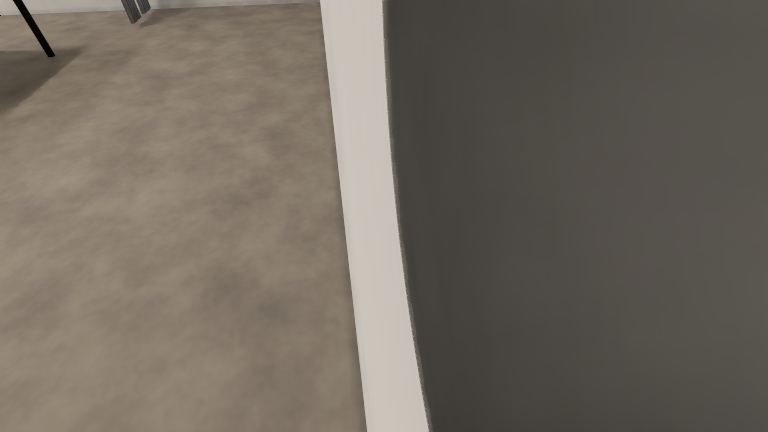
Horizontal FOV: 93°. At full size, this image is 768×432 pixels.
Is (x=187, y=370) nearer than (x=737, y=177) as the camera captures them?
No

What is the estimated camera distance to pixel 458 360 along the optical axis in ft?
1.490

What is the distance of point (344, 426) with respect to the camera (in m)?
1.148

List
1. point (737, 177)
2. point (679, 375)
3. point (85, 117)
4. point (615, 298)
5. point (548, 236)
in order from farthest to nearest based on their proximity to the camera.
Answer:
point (85, 117), point (548, 236), point (615, 298), point (679, 375), point (737, 177)

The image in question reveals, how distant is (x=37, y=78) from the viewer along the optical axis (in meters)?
3.015

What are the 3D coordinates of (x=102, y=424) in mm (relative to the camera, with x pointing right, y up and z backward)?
(-889, -658, -1152)

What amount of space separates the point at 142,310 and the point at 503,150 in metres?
1.629

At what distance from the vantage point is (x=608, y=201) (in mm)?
170

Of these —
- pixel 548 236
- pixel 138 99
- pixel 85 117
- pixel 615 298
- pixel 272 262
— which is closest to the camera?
pixel 615 298

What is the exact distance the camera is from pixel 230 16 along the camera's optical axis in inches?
167.24

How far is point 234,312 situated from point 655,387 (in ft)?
4.916

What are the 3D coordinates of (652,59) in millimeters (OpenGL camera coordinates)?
(102, 60, -139)

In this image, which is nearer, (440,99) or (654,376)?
(654,376)

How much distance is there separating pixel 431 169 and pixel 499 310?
228 mm

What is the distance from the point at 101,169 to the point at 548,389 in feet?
8.496

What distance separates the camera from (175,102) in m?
2.712

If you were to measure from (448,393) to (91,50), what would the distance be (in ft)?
14.771

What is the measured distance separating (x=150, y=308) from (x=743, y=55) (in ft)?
5.735

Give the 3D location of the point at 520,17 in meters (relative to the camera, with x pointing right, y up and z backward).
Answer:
(0.085, 0.124, -0.228)

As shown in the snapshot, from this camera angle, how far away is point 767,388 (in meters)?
0.112

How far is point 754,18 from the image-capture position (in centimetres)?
10.5

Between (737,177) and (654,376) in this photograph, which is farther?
(654,376)

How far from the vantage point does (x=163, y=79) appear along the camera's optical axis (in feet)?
9.849
